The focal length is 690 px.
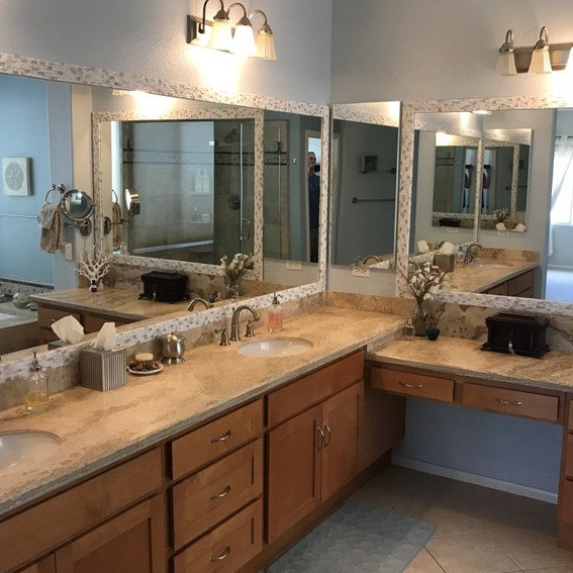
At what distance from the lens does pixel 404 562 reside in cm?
295

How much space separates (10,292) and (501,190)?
7.46ft

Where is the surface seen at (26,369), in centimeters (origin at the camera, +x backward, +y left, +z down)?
(-225, 85, 27)

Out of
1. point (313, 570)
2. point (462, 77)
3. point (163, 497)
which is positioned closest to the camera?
point (163, 497)

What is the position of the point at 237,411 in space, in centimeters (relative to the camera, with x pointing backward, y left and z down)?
(-243, 17, 44)

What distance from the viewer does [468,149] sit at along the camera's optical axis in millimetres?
3446

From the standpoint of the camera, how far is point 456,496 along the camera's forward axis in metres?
3.55

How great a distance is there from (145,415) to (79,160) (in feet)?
3.07

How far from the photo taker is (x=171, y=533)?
2182 millimetres

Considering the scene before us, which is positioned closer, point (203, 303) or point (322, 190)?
point (203, 303)

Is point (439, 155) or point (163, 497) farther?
point (439, 155)

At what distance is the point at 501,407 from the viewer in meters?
2.98

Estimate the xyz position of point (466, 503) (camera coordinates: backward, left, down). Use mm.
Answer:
(-3482, -902, 1090)

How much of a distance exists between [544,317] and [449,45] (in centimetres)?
141

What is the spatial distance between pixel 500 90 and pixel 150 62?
168cm

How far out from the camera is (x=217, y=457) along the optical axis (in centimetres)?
235

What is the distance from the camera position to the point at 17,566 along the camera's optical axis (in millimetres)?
1677

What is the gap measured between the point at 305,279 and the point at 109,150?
149 cm

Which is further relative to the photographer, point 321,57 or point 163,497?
point 321,57

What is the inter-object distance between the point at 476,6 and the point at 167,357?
2210mm

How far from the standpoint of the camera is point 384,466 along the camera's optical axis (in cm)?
387

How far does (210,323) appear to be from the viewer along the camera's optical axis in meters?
3.10

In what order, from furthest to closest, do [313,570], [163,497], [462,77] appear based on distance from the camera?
[462,77] → [313,570] → [163,497]
